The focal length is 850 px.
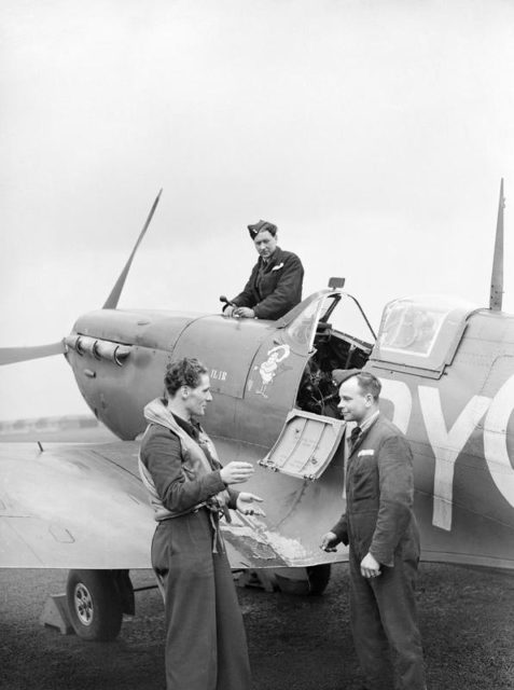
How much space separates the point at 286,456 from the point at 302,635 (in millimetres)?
1138

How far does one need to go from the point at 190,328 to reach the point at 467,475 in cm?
250

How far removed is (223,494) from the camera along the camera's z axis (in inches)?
130

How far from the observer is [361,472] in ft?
11.3

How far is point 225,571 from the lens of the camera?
322cm

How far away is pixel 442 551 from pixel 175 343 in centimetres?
253

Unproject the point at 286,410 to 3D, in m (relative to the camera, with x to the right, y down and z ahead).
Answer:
(0.17, 0.38, 4.97)

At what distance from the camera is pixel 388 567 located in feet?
11.0

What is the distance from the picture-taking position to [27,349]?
26.0 feet

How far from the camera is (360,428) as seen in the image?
11.6 feet

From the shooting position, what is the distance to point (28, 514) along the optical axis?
13.9 ft

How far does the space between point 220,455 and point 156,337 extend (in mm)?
1137

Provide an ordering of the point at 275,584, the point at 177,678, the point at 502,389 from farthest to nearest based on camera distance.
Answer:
the point at 275,584 > the point at 502,389 > the point at 177,678

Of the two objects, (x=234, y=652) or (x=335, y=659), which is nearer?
(x=234, y=652)

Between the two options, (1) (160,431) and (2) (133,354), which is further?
(2) (133,354)

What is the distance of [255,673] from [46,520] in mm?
1337

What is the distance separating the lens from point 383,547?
3.26 metres

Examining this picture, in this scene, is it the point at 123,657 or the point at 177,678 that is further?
the point at 123,657

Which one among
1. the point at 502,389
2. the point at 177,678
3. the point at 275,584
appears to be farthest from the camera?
the point at 275,584

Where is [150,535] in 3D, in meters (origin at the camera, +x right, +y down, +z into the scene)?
(-0.54, 0.97, 4.32)

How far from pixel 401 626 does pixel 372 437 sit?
752mm

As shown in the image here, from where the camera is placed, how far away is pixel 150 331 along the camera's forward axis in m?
6.19

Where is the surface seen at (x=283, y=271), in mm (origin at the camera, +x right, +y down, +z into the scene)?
(187, -512, 5875)
